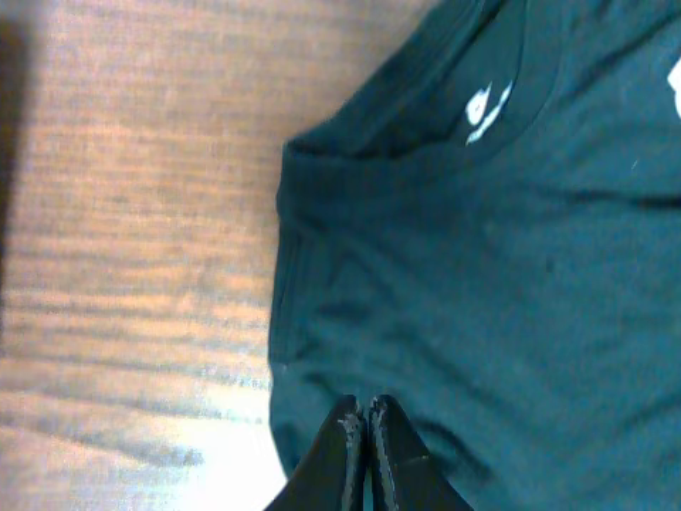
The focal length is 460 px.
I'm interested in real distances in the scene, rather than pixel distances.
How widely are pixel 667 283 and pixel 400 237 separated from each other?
0.398 ft

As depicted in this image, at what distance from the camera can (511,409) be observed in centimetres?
19.1

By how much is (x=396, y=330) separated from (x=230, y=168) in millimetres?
99

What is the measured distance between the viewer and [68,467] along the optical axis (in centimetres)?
18.8

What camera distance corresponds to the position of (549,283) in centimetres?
19.6

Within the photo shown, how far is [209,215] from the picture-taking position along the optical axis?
19.9cm

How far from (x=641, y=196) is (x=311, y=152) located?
0.487 feet

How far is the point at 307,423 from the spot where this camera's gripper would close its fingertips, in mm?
104

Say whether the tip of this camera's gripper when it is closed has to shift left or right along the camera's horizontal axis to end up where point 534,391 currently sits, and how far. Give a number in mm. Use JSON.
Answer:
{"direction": "right", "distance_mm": 78}

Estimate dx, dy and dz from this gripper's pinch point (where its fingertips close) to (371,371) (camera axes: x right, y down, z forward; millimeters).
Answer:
(8, 15, 98)

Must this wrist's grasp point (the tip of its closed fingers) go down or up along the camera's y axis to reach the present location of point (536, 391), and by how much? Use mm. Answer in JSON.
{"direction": "down", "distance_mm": 24}

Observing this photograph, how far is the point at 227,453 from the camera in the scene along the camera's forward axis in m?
0.190

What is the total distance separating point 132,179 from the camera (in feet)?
0.655

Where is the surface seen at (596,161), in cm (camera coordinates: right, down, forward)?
(11.5, -4.2, 19.8)

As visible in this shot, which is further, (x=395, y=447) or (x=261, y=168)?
(x=261, y=168)

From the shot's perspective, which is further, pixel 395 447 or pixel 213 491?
pixel 213 491

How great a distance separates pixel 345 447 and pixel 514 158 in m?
0.165

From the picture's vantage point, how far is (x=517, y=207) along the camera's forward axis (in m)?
0.197

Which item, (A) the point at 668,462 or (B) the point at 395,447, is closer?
(B) the point at 395,447

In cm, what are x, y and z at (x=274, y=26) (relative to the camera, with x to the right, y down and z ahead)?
(-2.9, -10.3, 20.8)

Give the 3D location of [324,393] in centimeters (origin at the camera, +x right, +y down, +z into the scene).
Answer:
(-0.6, 5.8, 19.3)

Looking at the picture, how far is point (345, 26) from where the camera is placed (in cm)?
20.8

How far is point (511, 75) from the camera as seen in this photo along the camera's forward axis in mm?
200

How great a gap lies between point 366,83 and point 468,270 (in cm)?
9.5

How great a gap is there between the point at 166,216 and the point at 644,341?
8.42 inches
